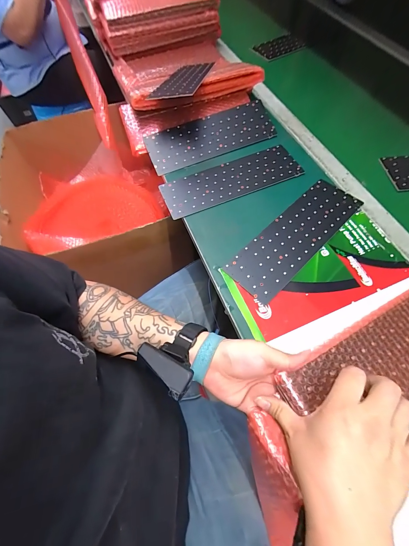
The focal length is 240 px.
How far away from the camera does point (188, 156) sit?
52.7cm

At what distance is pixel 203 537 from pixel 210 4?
3.608ft

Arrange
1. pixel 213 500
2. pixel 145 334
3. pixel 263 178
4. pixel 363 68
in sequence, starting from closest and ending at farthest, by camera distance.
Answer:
pixel 145 334 → pixel 213 500 → pixel 263 178 → pixel 363 68

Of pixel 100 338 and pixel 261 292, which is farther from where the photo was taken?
pixel 261 292

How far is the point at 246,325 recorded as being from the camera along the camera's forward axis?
367 millimetres

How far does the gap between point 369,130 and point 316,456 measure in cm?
140.1

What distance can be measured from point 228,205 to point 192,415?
390 millimetres

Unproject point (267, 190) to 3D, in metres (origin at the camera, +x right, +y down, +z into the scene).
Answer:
(0.123, -0.162, 0.483)

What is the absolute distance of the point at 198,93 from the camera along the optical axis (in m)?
0.522

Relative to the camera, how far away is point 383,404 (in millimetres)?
228

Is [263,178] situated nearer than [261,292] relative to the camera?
No

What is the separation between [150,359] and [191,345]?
0.170 feet

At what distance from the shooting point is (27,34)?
2.645 feet

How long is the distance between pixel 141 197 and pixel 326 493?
91.0 cm

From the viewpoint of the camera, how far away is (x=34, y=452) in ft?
0.505

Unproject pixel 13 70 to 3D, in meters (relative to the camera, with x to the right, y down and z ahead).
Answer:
(-0.785, -0.829, 0.992)

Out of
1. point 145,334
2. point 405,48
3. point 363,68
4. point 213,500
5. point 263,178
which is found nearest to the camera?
point 145,334

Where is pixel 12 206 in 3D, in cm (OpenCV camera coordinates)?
(-80.3, -27.7, 100.3)

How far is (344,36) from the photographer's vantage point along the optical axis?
2.992 feet

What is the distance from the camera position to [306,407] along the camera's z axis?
10.54 inches

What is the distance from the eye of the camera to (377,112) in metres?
1.071

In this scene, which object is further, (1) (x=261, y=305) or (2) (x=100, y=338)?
(1) (x=261, y=305)

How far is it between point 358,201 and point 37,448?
22.10 inches
